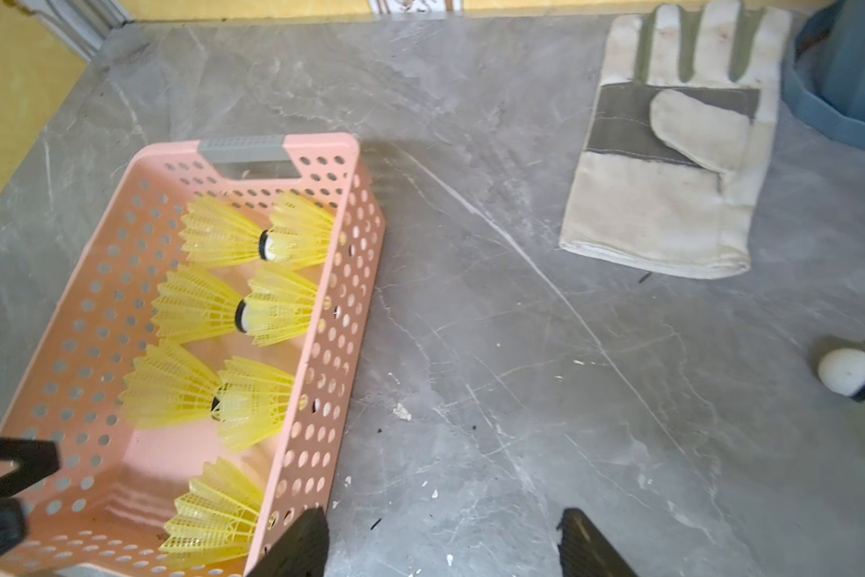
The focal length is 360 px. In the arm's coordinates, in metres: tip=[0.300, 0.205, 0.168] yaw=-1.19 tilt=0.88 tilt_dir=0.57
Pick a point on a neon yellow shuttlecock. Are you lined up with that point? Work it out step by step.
Neon yellow shuttlecock: at (210, 528)
Where the gripper would land if lowered vertically: (488, 503)
Offset right in the image ≈ -0.170 m
Offset up in the image ≈ -0.015 m
Image right, in the arm's axes = (cos(yaw), sin(yaw)) = (cos(-1.19), sin(-1.19)) = (0.372, -0.928)
Image up, in the arm's axes = (-sin(yaw), cos(yaw)) = (0.928, 0.372)
Move = offset right × image right + offset up × image up = -0.170 × (0.372, -0.928) + (-0.015) × (0.928, 0.372) = (-0.077, 0.152) m
Target = tip + move = (0.300, 0.205) + (-0.077, 0.152) = (0.223, 0.357) m
Distance to move = √((-0.077)² + 0.152²) = 0.170 m
Lined up (within 0.02 m)? 0.170 ≥ 0.02, so no
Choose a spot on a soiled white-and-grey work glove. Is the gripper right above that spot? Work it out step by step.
Soiled white-and-grey work glove: at (676, 156)
Where the gripper would land if lowered vertically: (488, 503)
Offset right in the image ≈ 0.161 m
Offset up in the image ≈ 0.240 m
Image right, in the arm's axes = (cos(yaw), sin(yaw)) = (cos(-1.19), sin(-1.19)) = (0.372, -0.928)
Image up, in the arm's axes = (-sin(yaw), cos(yaw)) = (0.928, 0.372)
Move = offset right × image right + offset up × image up = 0.161 × (0.372, -0.928) + 0.240 × (0.928, 0.372) = (0.283, -0.060) m
Target = tip + move = (0.300, 0.205) + (0.283, -0.060) = (0.583, 0.145) m
Distance to move = √(0.283² + (-0.060)²) = 0.289 m
Lined up (within 0.02 m)? 0.289 ≥ 0.02, so no
